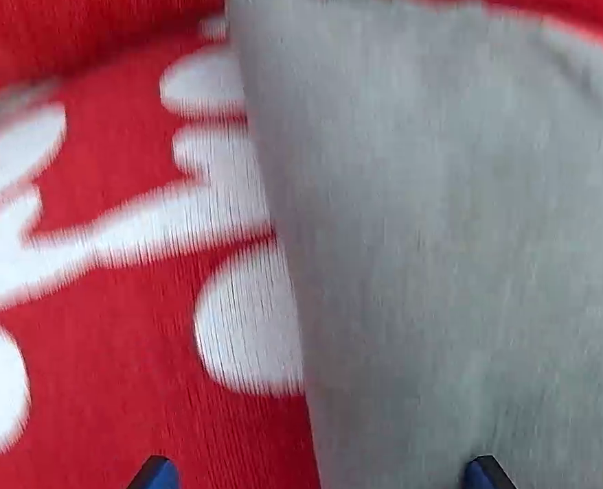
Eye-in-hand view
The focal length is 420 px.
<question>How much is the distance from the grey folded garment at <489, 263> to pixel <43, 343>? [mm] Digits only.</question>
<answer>170</answer>
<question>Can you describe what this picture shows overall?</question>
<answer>This is a close-up of fabric, with a red cloth printed with white shapes on the left and a plain grey cloth covering much of the right. More red shows along the top edge. Two dark blue tips, probably the gripper's fingers, poke in at the bottom.</answer>
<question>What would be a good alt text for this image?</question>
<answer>Close-up of plain grey fabric lying over red fabric with a white pattern.</answer>
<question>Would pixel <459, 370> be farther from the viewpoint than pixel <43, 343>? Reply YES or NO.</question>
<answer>NO</answer>
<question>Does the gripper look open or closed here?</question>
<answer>It looks open, as the two tips at the bottom are well apart.</answer>
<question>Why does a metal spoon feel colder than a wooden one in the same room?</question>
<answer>Metal conducts heat away from your hand faster than wood does.</answer>
